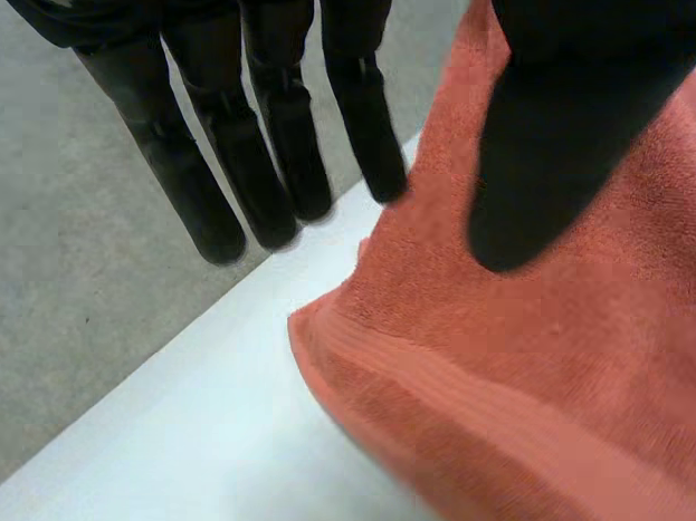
**Which of these is closer to the viewer: the spot at pixel <230, 287> or the spot at pixel <180, 445>?**
The spot at pixel <180, 445>

**Estimate how far from the lens the spot at pixel <329, 243> is. No need to be exact. Say it as you would aloud.**
Sixty-three centimetres

**which one closer to camera, the spot at pixel <335, 136> or the spot at pixel <32, 500>?**
The spot at pixel <32, 500>

**The spot at pixel <121, 318>: more than 110 centimetres from the lens or not? Write 1 for yes and 0 for no.**
0

**Say how far the spot at pixel <329, 243> is from the spot at pixel <32, 500>. No need to be exact. Say it as you would aloud.**
Forty-five centimetres

**What is the depth value of the spot at pixel <19, 108>? No need to be exact. Say it as you would aloud.**
Fifty-six centimetres

